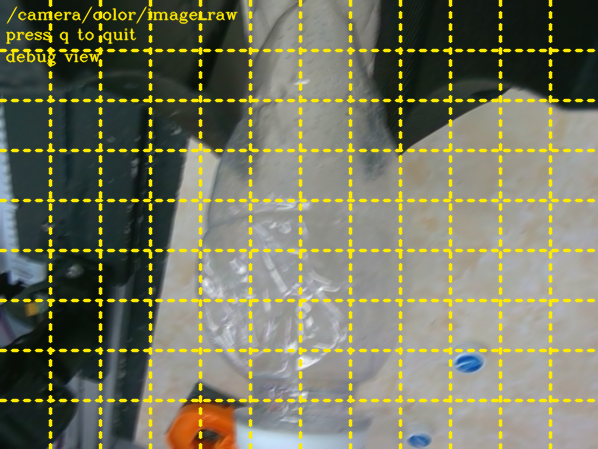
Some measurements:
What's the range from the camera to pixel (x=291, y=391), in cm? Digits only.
8.8
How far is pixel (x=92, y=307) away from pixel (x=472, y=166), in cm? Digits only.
40.3
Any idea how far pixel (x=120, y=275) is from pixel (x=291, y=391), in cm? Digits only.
37.8
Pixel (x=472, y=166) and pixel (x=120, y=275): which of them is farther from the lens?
pixel (x=120, y=275)
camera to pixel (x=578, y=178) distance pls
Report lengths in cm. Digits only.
28.7
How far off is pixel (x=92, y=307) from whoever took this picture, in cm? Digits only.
43.9
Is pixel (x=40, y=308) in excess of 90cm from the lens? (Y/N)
N.
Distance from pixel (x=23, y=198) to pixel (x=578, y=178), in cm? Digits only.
47.3
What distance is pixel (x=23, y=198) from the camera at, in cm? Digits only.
38.3
